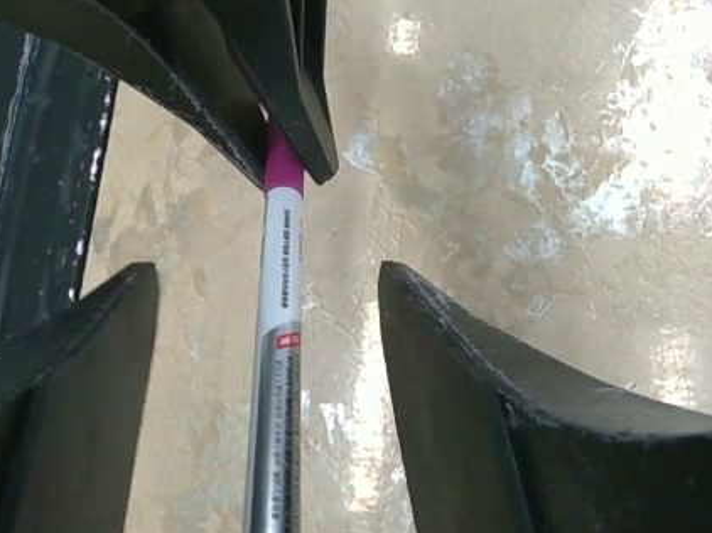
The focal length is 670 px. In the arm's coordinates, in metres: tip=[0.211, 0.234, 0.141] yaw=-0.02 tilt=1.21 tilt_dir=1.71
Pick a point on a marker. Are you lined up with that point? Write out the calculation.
Marker: at (270, 525)
Where the gripper would land if lowered vertically: (276, 281)
Offset right in the picture ≈ 0.007 m
Offset up in the picture ≈ -0.049 m
Picture right, in the arm's axes = (cos(yaw), sin(yaw)) = (cos(-0.02), sin(-0.02)) = (1.000, -0.020)
Picture up, in the arm's axes = (-sin(yaw), cos(yaw)) = (0.020, 1.000)
Move = offset right × picture right + offset up × picture up = 0.007 × (1.000, -0.020) + (-0.049) × (0.020, 1.000) = (0.006, -0.049) m
Goal = tip + move = (0.211, 0.234) + (0.006, -0.049) = (0.217, 0.185) m
Length of the move = √(0.006² + (-0.049)²) = 0.049 m
Lined up (within 0.02 m)? 0.049 ≥ 0.02, so no
